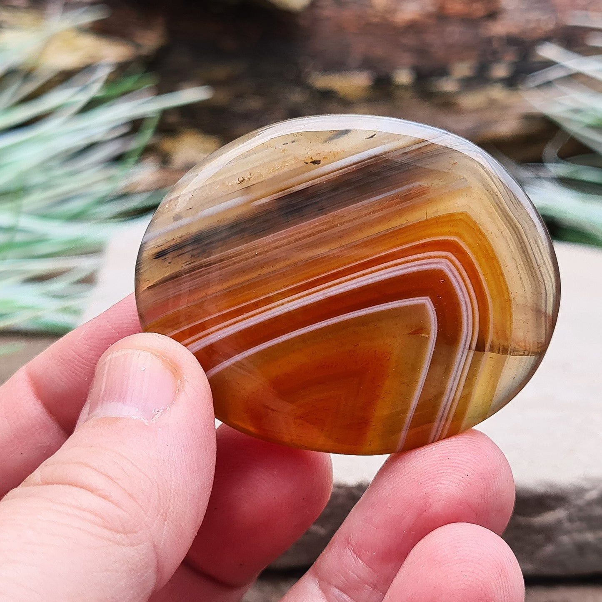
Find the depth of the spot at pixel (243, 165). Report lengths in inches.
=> Close to 5.6 inches.
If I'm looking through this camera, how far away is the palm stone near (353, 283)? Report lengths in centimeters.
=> Roughly 13.7 centimeters from the viewpoint.
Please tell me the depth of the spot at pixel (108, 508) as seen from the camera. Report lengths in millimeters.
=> It's 121 millimeters away.
